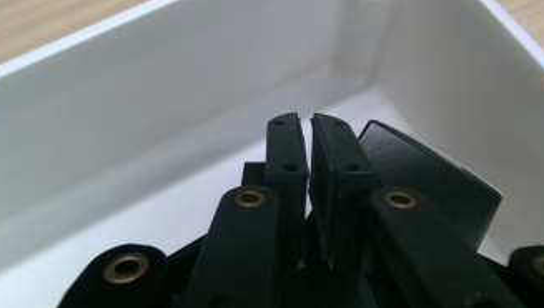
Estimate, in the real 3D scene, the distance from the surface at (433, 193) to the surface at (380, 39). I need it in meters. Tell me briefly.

approx 0.088 m

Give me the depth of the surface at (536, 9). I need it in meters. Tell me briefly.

0.201 m.

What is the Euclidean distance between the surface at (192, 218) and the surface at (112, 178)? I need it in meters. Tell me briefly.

Close to 0.045 m.

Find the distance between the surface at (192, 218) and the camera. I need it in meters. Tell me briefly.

Maybe 0.173 m.

